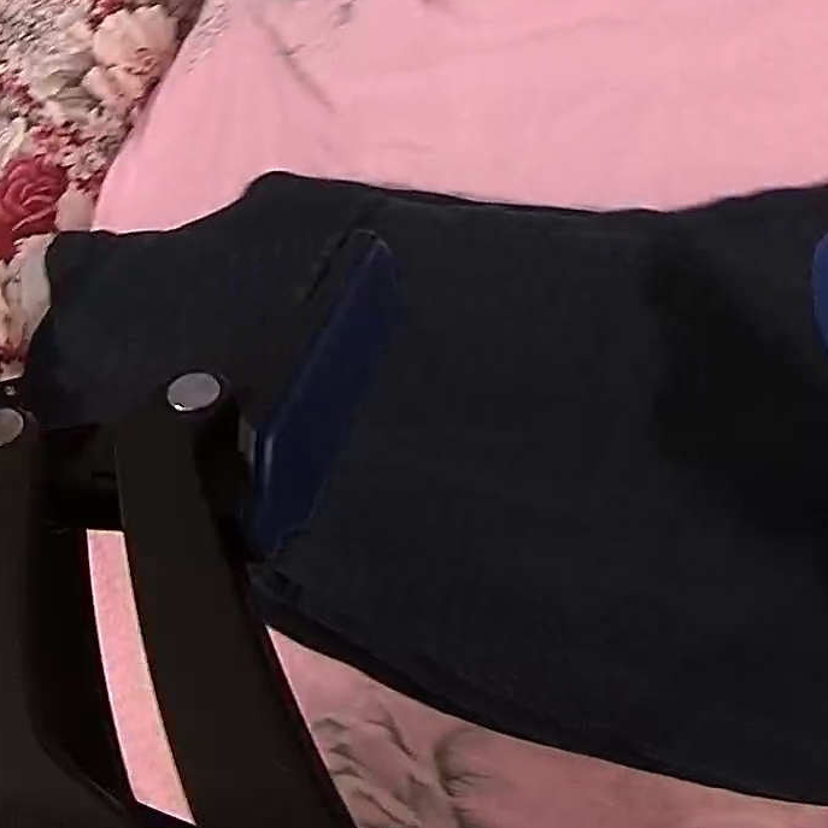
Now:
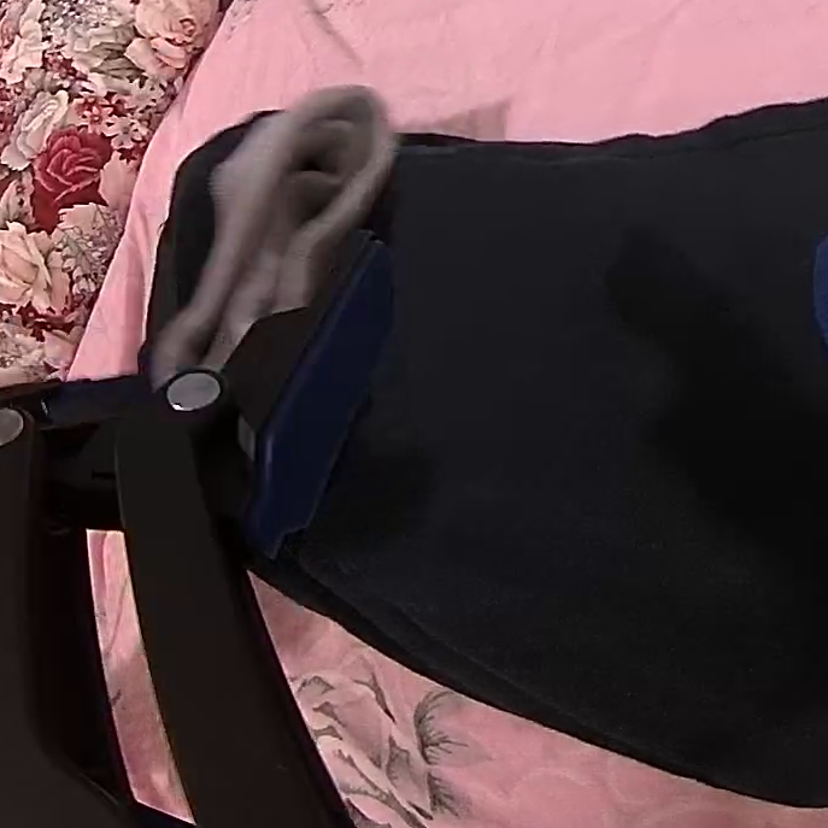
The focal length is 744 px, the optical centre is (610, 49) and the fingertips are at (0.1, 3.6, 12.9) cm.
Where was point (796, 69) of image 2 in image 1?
[784, 147]
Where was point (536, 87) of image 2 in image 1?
[523, 150]
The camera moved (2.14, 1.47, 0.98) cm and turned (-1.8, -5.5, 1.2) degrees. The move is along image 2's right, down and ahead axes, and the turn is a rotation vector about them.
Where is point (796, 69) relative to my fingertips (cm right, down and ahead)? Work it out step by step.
In image 1: (784, 147)
Lens distortion: small
With the camera's turn undone = (784, 147) rotated by (1.8, 5.5, -1.2) degrees = (862, 121)
Parallax in x = 862 - 796 = 66 px
Pixels from centre = 862 - 610 = 252 px
Depth = (focal length * move right - pixels from centre * move ahead) / parallax = (744 * 2.14 - 252 * 0.98) / 66 = (1592.16 - 246.96) / 66 = 1345.2 / 66 = 20.4 cm
Right of the camera = (x - centre x) * depth / focal length = (796 - 610) * 20.4 / 744 = 5.1 cm
Down from the camera = (y - centre y) * depth / focal length = (69 - 49) * 20.4 / 744 = 0.5 cm
From the fingertips = (right, down, depth) - fingertips = (5.1, 0.5, 20.4) - (0.1, 3.6, 12.9) = (5.0, -3.1, 7.5) cm
Between the fingers? no
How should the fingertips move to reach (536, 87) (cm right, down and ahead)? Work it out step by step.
In image 1: (523, 150)
Lens distortion: small
With the camera's turn undone = (523, 150) rotated by (1.8, 5.5, -1.2) degrees = (597, 127)
Parallax in x = 597 - 536 = 61 px
Pixels from centre = 597 - 610 = -13 px
Depth = (focal length * move right - pixels from centre * move ahead) / parallax = (744 * 2.14 - (-13) * 0.98) / 61 = (1592.16 - (-12.74)) / 61 = 1604.9 / 61 = 26.3 cm
Right of the camera = (x - centre x) * depth / focal length = (536 - 610) * 26.3 / 744 = -2.6 cm
Down from the camera = (y - centre y) * depth / focal length = (87 - 49) * 26.3 / 744 = 1.3 cm
From the fingertips = (right, down, depth) - fingertips = (-2.6, 1.3, 26.3) - (0.1, 3.6, 12.9) = (-2.7, -2.3, 13.4) cm
Between the fingers? no
